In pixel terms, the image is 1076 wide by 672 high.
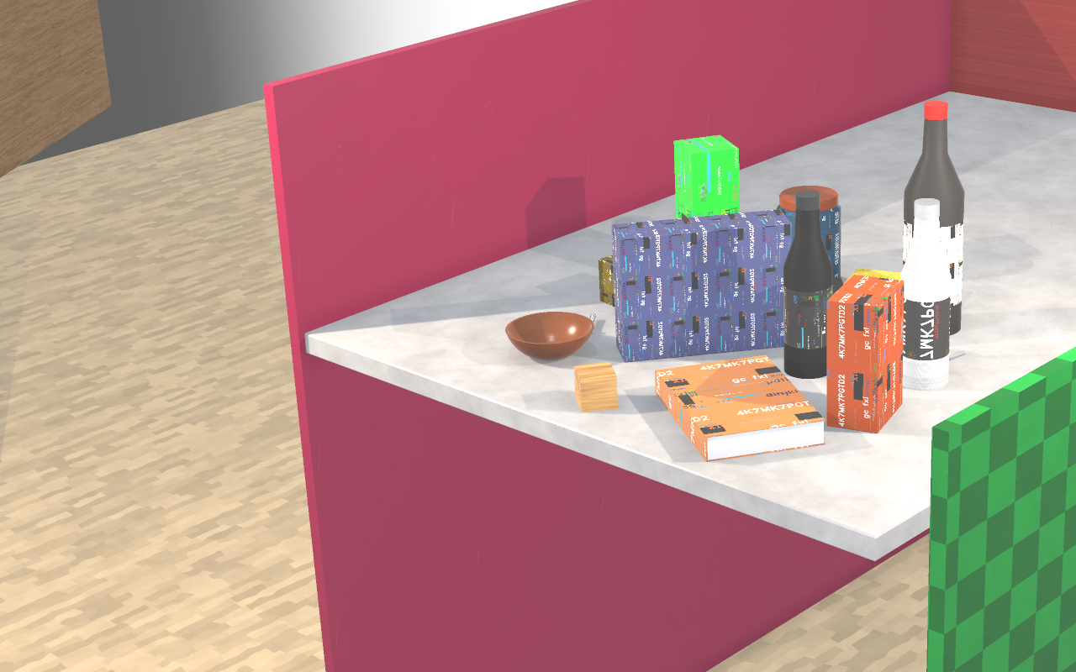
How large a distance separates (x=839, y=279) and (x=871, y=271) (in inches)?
2.99

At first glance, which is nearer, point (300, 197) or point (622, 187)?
point (300, 197)

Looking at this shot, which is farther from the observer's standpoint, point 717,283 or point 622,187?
point 622,187

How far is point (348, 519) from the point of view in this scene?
2.83 meters

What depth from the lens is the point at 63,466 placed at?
451.5cm

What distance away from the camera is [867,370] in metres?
2.27

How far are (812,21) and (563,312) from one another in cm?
98.1

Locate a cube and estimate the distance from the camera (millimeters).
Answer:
(595,386), 2383 millimeters

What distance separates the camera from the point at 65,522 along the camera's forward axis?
4244mm

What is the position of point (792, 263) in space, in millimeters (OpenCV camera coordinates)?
(310, -89, 2411)

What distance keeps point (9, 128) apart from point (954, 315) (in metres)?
4.91

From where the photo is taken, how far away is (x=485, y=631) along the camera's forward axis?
309.5 cm

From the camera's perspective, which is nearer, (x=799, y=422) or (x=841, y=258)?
(x=799, y=422)

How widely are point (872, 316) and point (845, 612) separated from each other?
1.58 meters

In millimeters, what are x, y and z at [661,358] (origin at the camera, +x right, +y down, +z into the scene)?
(159, 29, 2537)

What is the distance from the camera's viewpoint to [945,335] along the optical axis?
2.38m

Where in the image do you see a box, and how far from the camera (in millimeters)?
[699,285], 2507 millimeters

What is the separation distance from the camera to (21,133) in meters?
6.89

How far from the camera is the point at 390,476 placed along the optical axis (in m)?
2.87
